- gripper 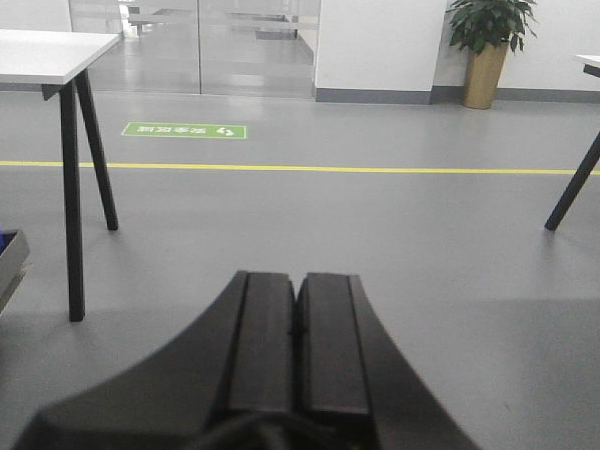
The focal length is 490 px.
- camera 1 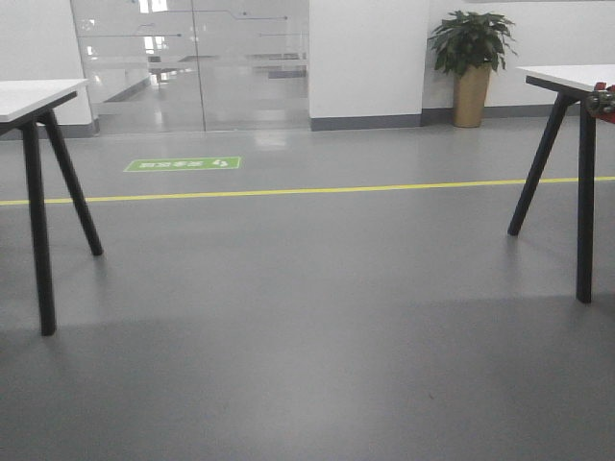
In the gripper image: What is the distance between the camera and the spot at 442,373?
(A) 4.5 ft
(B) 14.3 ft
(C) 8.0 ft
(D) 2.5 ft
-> A
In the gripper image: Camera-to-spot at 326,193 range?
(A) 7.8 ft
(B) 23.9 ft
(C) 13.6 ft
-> A
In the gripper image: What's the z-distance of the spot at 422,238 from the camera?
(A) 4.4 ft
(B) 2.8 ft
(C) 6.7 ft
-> C
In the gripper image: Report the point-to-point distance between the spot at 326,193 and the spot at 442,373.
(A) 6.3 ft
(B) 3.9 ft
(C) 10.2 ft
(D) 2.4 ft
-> B
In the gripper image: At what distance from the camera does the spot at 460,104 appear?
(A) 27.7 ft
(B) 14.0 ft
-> B
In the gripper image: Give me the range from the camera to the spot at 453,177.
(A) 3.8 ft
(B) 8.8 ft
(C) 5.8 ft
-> B
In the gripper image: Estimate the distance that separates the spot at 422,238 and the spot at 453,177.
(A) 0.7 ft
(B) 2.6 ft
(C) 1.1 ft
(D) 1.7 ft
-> B
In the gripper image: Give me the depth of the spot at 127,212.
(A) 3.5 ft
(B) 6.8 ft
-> B
